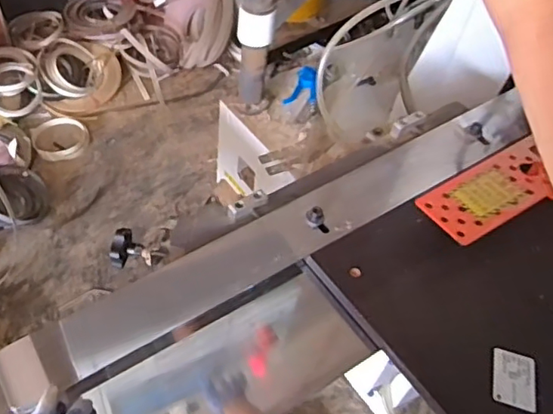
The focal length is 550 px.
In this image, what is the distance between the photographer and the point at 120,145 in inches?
68.02

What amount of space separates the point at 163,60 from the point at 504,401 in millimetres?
1623

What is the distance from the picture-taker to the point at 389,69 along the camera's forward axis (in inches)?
49.75

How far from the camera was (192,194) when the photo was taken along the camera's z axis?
68.14 inches

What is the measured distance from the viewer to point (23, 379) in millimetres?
575

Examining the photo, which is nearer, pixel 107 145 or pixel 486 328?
pixel 486 328

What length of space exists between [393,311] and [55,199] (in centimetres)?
126.7

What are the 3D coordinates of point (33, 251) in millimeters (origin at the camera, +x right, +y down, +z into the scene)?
(-693, 127, 1482)

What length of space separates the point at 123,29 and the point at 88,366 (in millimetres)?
1288

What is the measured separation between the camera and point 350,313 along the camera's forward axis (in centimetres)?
66.2

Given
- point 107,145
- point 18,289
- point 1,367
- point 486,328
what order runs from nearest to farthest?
point 1,367 → point 486,328 → point 18,289 → point 107,145

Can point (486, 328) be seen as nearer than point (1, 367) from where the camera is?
No

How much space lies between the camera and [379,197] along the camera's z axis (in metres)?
0.731

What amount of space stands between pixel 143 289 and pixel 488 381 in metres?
0.605

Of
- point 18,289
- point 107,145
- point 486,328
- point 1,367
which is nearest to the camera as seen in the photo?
point 1,367

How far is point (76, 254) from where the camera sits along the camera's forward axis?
1539 millimetres

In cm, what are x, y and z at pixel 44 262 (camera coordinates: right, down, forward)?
(-66.1, 15.8, 148.1)

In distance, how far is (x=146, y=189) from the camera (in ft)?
5.561

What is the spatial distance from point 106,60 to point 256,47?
3.125 ft

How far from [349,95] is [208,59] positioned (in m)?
0.778

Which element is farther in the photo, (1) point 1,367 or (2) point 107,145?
(2) point 107,145

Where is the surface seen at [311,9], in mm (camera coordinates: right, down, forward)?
(103, -659, 1859)

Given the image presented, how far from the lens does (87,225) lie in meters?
1.586
